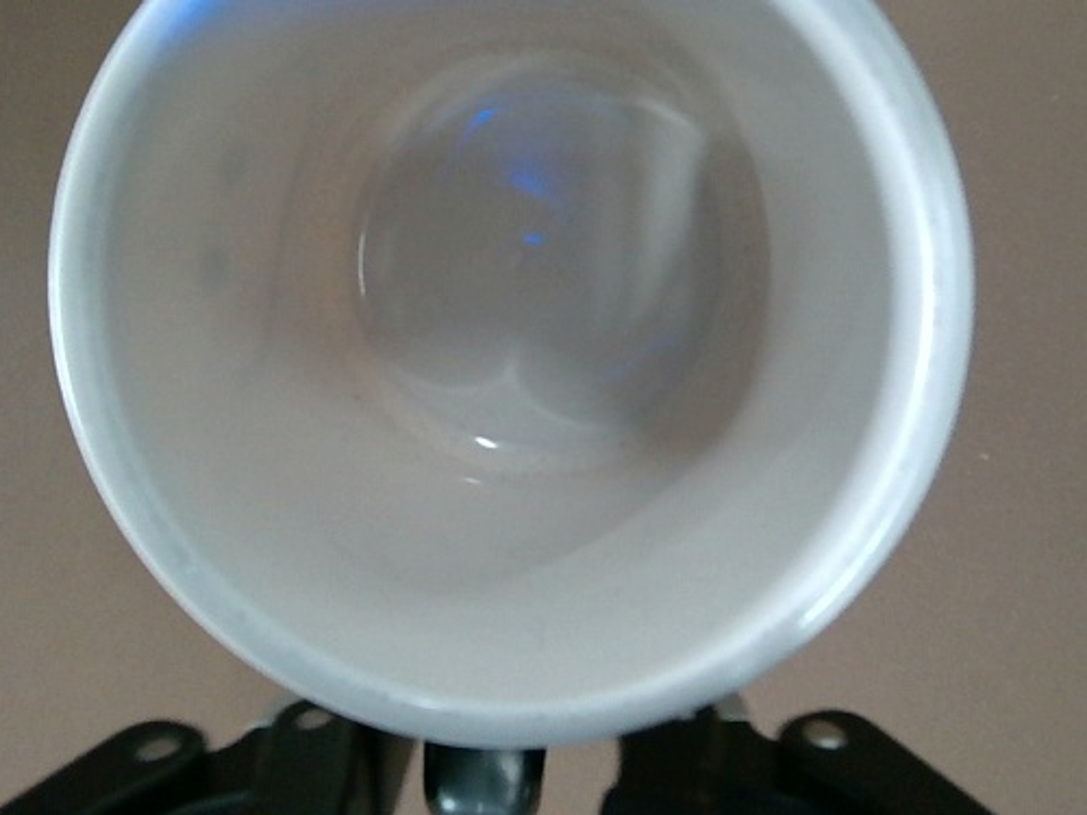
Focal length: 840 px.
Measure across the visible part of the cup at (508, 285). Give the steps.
Actual size ≈ 9.4 cm
Edges: (74, 430), (946, 139)
Size in the image = √((946 - 74)² + (430 - 139)²) = 919 px
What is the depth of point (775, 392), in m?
0.137
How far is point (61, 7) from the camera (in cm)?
16.0
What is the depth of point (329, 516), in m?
0.109
